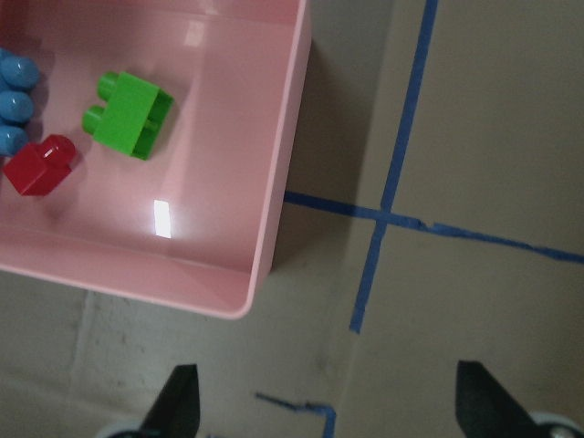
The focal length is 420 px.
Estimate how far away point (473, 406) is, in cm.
13.2
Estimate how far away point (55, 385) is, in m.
0.41
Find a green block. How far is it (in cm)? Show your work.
Pixel: (129, 125)
Opposite edges: (111, 147), (141, 79)
Span in the image = sqrt((141 - 111)^2 + (147 - 79)^2) = 74 px
True span ≈ 6.1 cm
Distance = focal length * true span / span in the image = 420 * 6.1 / 74 = 34.6 cm
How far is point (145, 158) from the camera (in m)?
0.38
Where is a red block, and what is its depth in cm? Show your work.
Pixel: (35, 171)
Opposite edges: (16, 190), (67, 139)
Span in the image = sqrt((67 - 16)^2 + (190 - 139)^2) = 72 px
True span ≈ 6.3 cm
Distance = focal length * true span / span in the image = 420 * 6.3 / 72 = 36.8 cm
